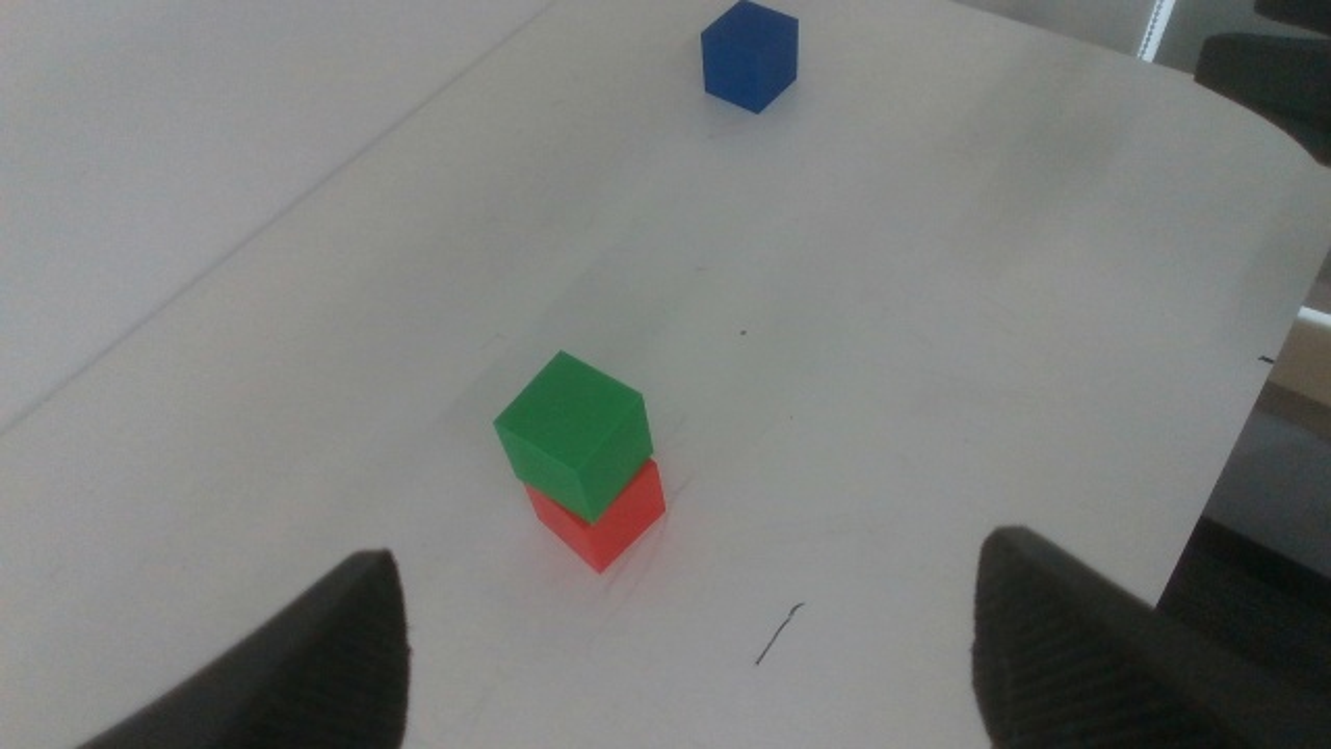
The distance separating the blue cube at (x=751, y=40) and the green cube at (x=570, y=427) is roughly 408 millimeters.
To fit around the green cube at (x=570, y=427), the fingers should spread 64 millimeters.
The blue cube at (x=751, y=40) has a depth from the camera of 705 millimeters.
